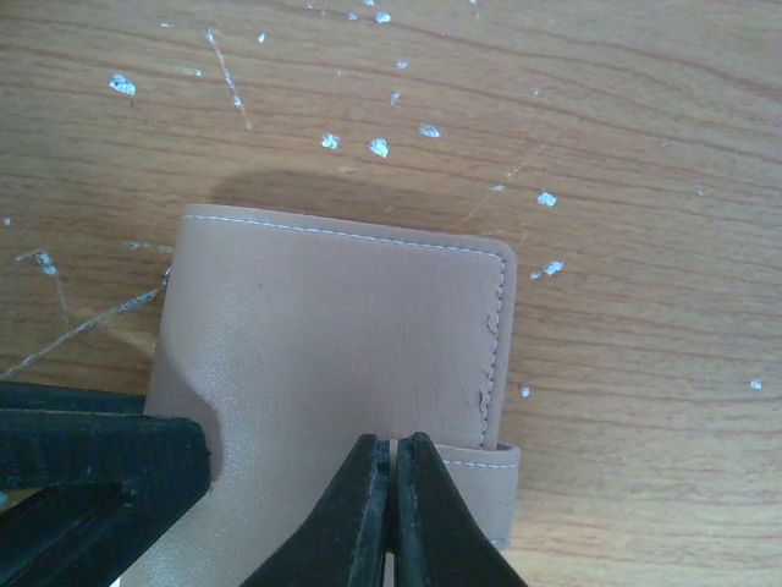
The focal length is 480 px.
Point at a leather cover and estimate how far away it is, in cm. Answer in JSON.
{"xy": [313, 333], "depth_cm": 9.9}
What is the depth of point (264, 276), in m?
0.098
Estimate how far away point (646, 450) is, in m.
0.124
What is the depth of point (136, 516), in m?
0.082
